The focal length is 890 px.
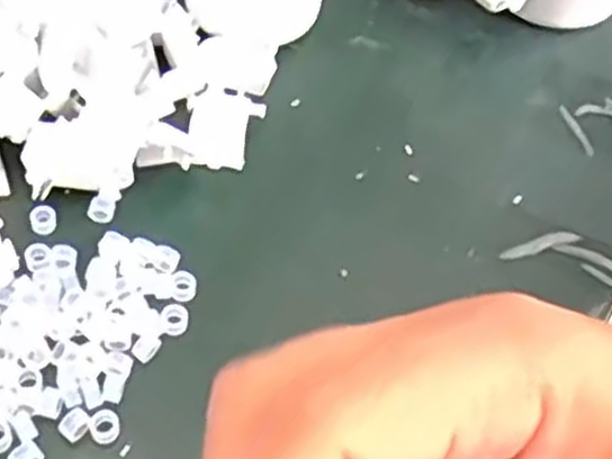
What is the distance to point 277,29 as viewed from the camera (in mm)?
357

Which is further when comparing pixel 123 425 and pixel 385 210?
pixel 385 210

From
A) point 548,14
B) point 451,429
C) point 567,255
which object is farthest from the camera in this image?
point 548,14

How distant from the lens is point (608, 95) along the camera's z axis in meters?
0.377

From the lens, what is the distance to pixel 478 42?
38.9 centimetres

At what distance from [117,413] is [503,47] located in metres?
0.231

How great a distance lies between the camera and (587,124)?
0.368 m

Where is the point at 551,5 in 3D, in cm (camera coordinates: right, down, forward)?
(10.4, -9.6, 38.6)

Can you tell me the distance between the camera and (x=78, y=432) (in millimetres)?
264

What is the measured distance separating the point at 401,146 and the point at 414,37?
0.208 feet

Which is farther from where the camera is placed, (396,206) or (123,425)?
(396,206)

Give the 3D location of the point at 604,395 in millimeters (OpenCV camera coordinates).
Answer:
(50, 28, 157)

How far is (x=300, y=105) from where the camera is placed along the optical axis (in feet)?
1.164

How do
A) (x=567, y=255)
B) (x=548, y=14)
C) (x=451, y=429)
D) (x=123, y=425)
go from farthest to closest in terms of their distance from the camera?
(x=548, y=14) > (x=567, y=255) > (x=123, y=425) > (x=451, y=429)

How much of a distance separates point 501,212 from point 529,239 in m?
0.014

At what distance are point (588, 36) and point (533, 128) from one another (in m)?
0.068

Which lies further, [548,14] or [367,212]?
[548,14]

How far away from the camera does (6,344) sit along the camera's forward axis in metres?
0.272

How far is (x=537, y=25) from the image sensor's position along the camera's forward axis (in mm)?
396

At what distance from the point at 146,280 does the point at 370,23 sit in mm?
164

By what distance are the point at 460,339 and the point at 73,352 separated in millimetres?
154

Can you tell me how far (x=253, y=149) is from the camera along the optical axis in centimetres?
33.6

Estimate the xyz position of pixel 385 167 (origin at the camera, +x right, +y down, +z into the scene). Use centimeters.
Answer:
(3.0, -2.4, 34.1)
